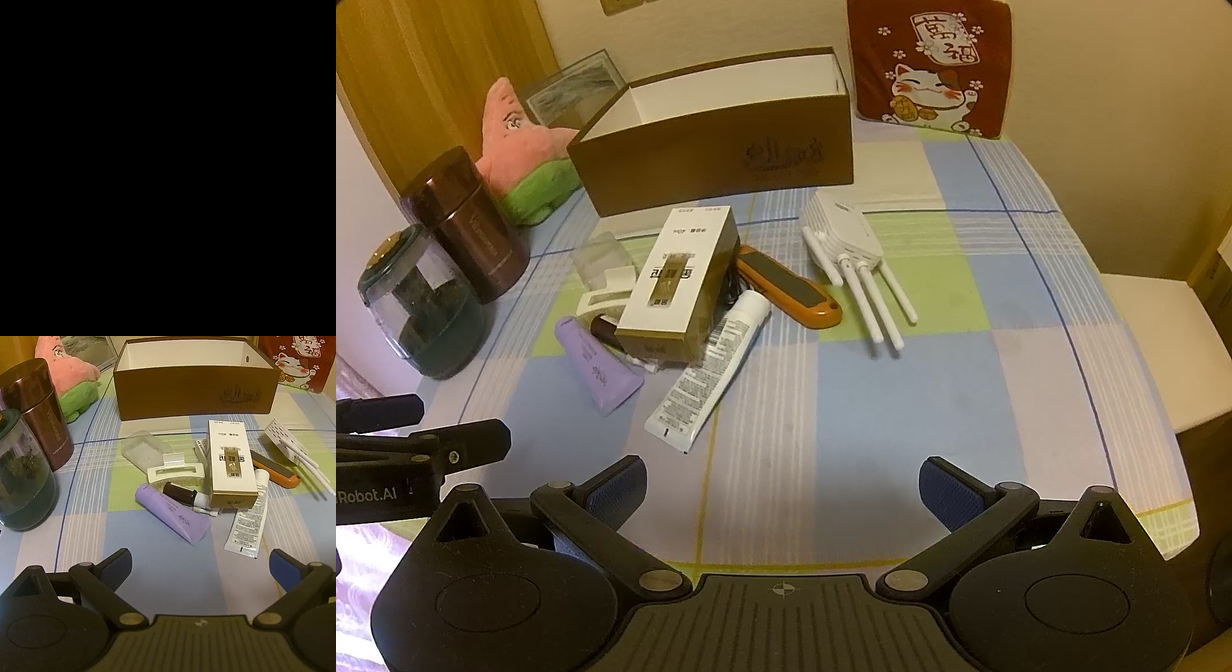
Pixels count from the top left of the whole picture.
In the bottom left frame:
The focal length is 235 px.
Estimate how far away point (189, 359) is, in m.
0.597
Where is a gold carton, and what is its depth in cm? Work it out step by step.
Position in the image: (231, 466)
Opposite edges: (208, 465), (252, 463)
Apparent size = sqrt((252 - 208)**2 + (465 - 463)**2) = 44 px
True size ~ 6.1 cm
Depth = focal length * true size / apparent size = 235 * 6.1 / 44 = 32.6 cm
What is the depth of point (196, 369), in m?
0.397
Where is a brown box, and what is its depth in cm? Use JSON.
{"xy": [195, 385], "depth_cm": 42.7}
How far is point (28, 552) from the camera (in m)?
0.269
